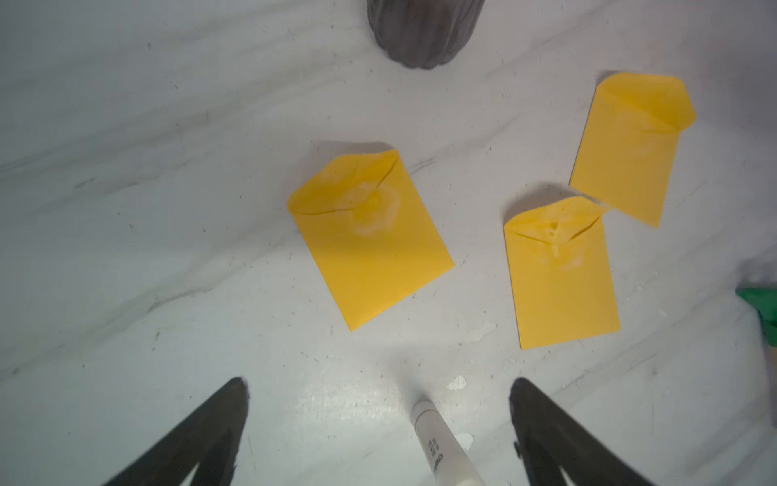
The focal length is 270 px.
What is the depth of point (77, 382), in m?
0.21
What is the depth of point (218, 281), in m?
0.23
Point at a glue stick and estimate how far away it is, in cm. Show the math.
Location: (441, 446)
Edges: (427, 459), (456, 440)
Span in the image = √((456 − 427)² + (459 − 440)²) = 35 px
True span ≈ 2.4 cm
Depth = focal length × true span / span in the image = 270 × 2.4 / 35 = 18.5 cm
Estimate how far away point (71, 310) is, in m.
0.21
